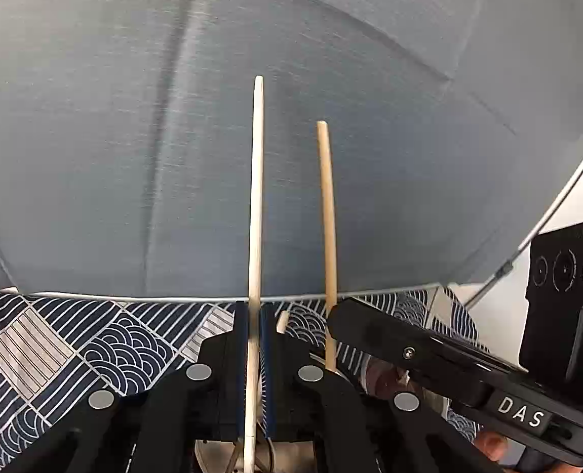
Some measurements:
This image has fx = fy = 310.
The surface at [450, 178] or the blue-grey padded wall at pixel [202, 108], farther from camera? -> The surface at [450, 178]
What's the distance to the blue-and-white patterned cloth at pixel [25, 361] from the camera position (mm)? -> 193 millimeters
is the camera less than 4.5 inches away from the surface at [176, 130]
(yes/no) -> No
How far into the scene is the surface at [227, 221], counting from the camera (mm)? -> 254 millimeters
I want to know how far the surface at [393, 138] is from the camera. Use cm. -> 24.3 centimeters
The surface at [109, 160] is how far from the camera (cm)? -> 17.4 centimeters
